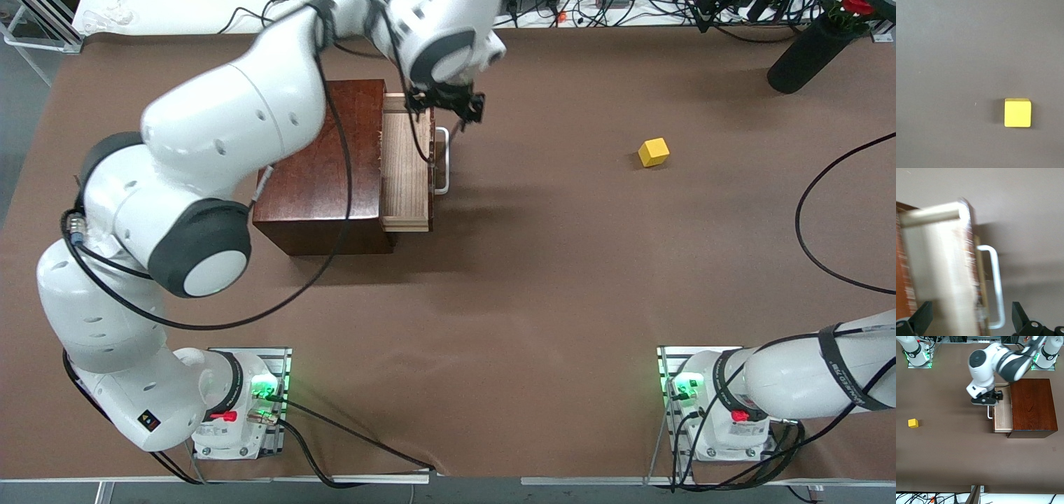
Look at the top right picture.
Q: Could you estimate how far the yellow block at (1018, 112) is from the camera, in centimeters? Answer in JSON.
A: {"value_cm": 51.9}
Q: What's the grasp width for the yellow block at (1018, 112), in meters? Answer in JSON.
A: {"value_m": 0.052}
